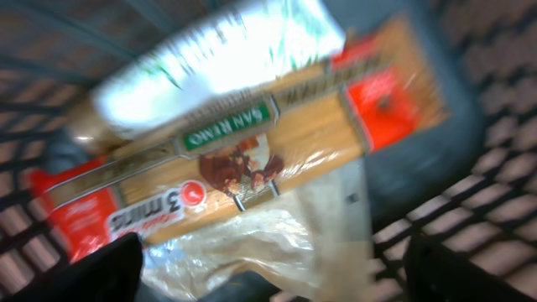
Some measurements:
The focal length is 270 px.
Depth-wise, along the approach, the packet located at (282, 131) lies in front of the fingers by 11.9 cm.
